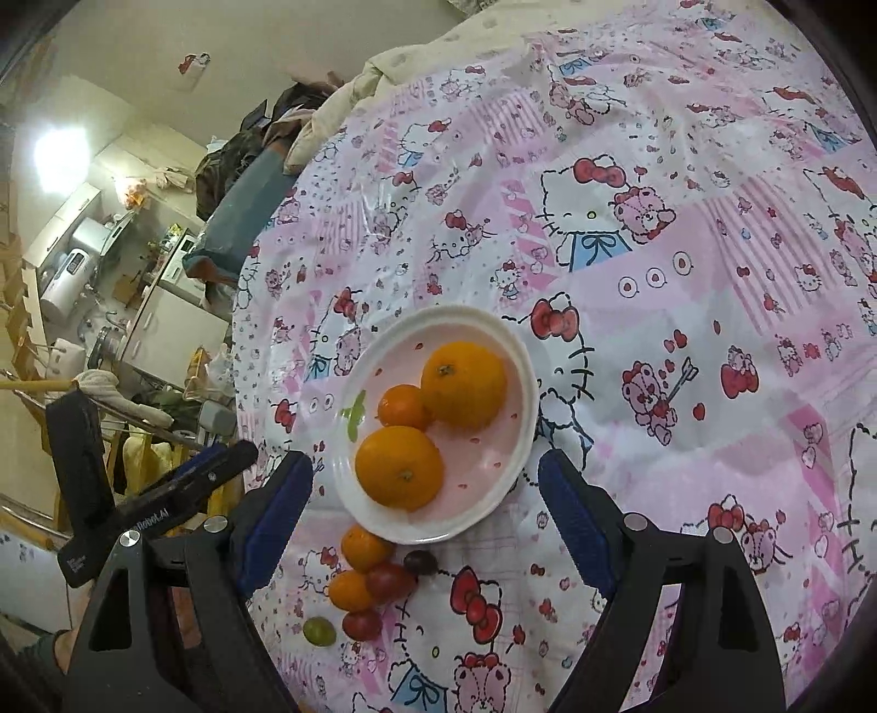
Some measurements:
the depth at the large orange located at 464,384?
A) 136 mm
B) 365 mm
C) 223 mm
-> C) 223 mm
Looking at the large orange located at 464,384, how wide is it?
A) 61 mm
B) 191 mm
C) 108 mm
D) 337 mm
-> A) 61 mm
From the large orange located at 464,384, how far is the small orange located at 400,466?
A) 70 mm
B) 34 mm
-> A) 70 mm
